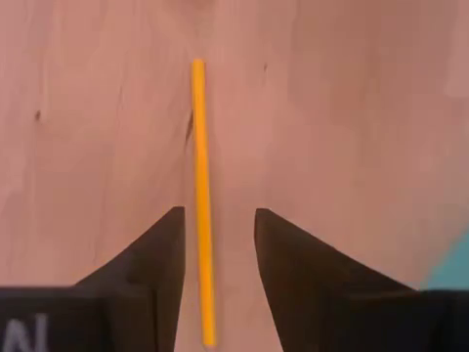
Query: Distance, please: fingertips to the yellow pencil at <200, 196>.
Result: 3.0 inches.
